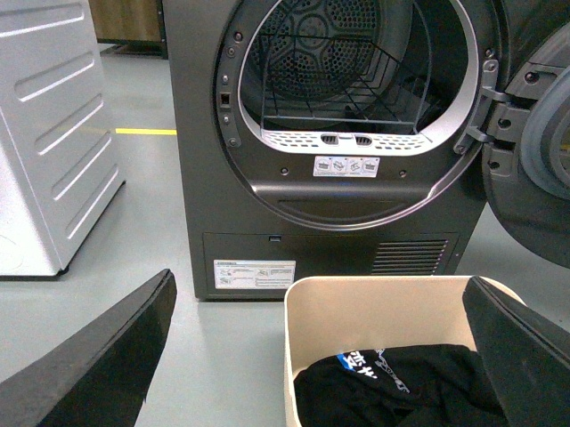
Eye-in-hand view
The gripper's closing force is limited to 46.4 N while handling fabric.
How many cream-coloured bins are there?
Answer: One bin.
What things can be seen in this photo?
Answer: A dark grey front-loading machine, a white appliance, a cream bin, black fabric and two gripper fingers.
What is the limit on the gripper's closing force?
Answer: 46.4 N
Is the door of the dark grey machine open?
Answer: Yes, its round door is swung open.
Let me know the depth of the white appliance seen at (44, 160).
Answer: 742 millimetres
